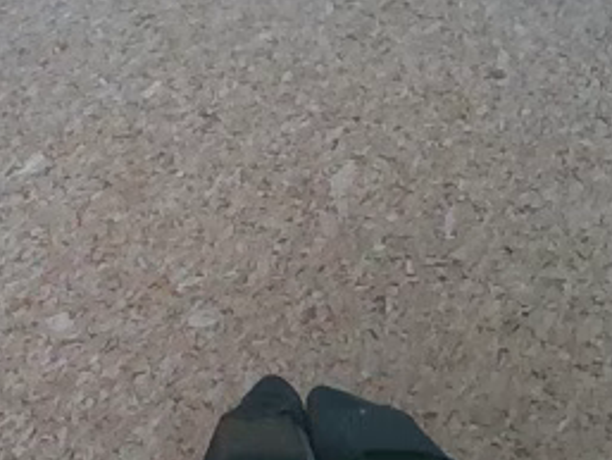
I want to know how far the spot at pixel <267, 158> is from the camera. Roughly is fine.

15cm

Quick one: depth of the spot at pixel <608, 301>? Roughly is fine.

12cm

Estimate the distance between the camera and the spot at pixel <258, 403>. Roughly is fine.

10cm

